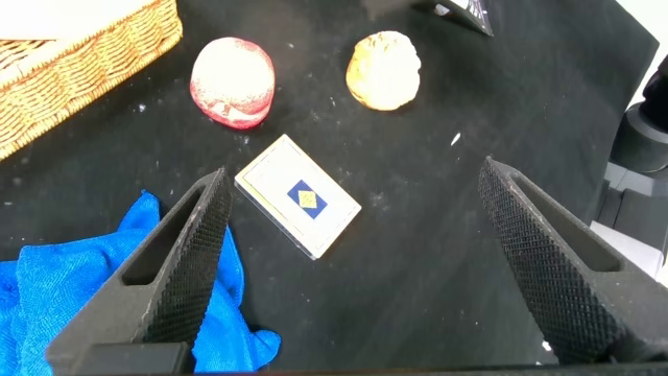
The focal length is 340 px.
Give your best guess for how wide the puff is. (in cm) Measured across, the puff comes to 7cm.
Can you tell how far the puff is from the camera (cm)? Measured from the camera, the puff is 33cm away.
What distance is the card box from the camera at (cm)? The z-distance from the camera to the card box is 29cm.
